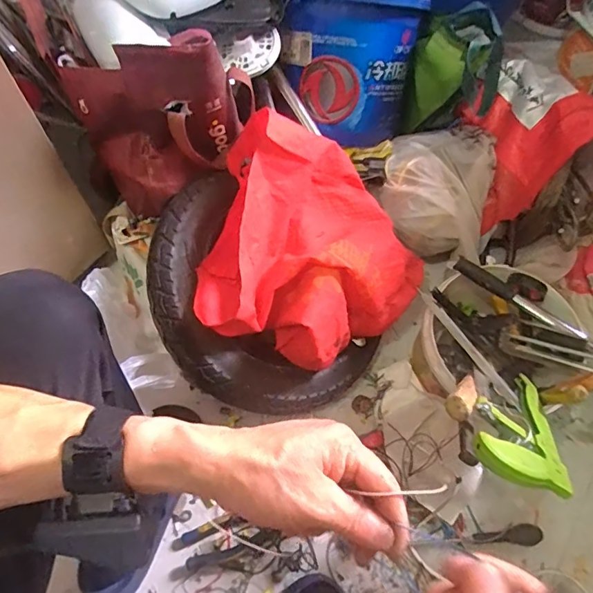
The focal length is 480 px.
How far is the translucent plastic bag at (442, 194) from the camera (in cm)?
87.8
